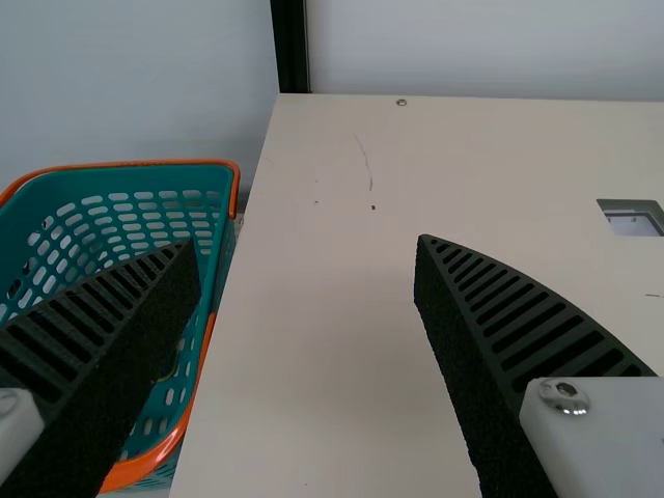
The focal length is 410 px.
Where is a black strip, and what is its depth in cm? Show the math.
Position in the image: (288, 44)
Edges: (275, 47), (306, 45)
Size in pixels = √((306 - 275)² + (47 - 45)²) = 31 px
Physical size ≈ 3.9 cm
Distance from the camera = focal length × physical size / size in pixels = 410 × 3.9 / 31 = 51.6 cm
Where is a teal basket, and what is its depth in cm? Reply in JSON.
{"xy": [73, 220], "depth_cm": 55.0}
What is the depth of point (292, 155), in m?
0.464
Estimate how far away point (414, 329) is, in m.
0.319
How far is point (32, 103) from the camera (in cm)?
63.3
